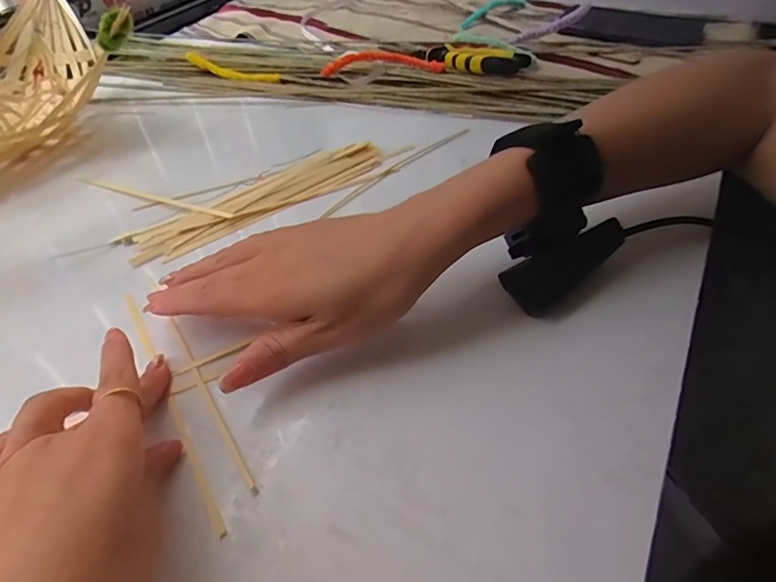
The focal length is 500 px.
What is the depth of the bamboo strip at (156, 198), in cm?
38.2
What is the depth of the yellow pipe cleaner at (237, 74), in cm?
53.0
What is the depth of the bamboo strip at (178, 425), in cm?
25.8
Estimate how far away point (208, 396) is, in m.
0.266
